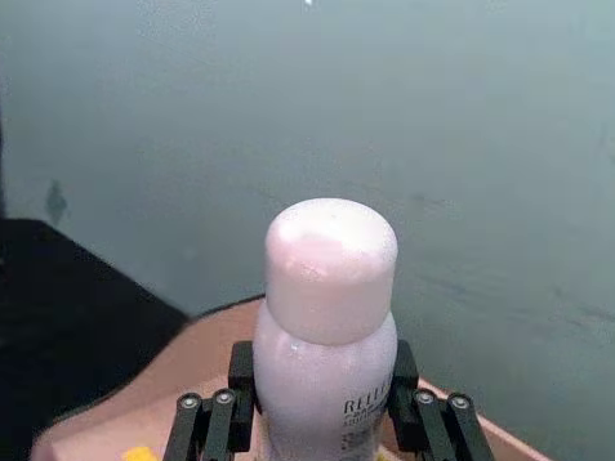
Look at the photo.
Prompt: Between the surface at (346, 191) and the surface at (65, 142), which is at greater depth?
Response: surface at (65, 142)

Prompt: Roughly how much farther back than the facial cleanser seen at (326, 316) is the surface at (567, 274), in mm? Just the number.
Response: 208

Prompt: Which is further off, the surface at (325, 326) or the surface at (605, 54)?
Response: surface at (605, 54)

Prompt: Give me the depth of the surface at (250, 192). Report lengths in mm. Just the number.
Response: 505

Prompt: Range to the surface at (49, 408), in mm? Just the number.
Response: 446

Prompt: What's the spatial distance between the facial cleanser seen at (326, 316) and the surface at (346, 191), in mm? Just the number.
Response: 314

